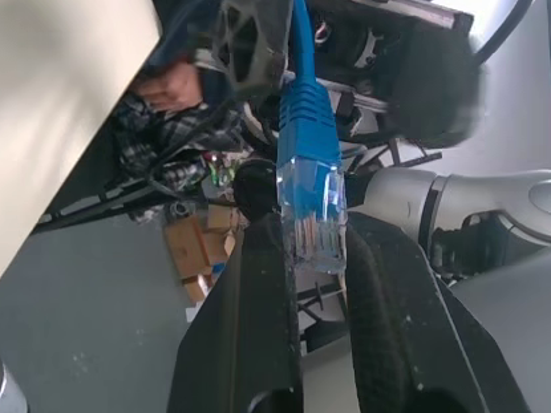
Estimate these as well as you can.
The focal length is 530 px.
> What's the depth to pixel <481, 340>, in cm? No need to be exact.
about 7 cm
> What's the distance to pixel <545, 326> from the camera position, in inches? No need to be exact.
about 9 in
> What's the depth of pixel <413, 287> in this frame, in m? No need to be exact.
about 0.07 m
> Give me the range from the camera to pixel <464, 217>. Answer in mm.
about 325 mm
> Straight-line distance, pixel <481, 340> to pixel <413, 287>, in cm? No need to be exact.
about 1 cm
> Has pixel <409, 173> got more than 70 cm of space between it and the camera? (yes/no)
no
